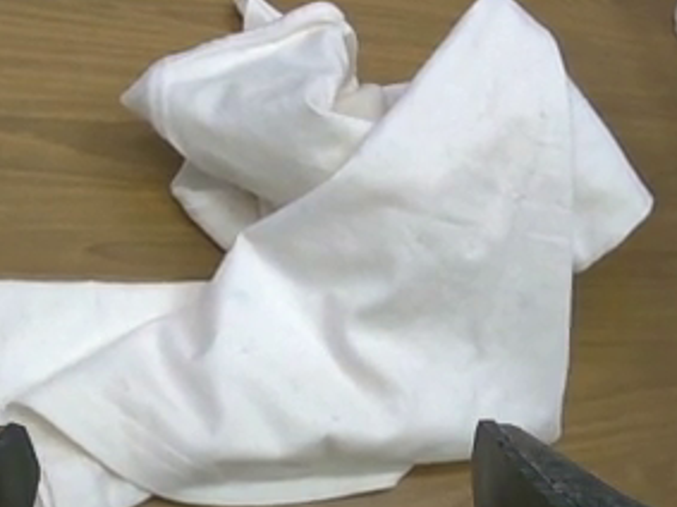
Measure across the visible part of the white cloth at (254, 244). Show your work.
Physical span ~ 22.3 cm
Edges: (135, 86), (419, 462)
Span in pixels = sqrt((419 - 135)**2 + (462 - 86)**2) = 471 px
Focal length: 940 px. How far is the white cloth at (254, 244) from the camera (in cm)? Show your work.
Depth = focal length * physical span / span in pixels = 940 * 22.3 / 471 = 44.5 cm
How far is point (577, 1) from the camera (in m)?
0.71
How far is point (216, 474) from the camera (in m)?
0.40
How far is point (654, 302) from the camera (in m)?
0.58
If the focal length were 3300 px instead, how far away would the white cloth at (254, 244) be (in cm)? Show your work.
Depth = focal length * physical span / span in pixels = 3300 * 22.3 / 471 = 156.2 cm
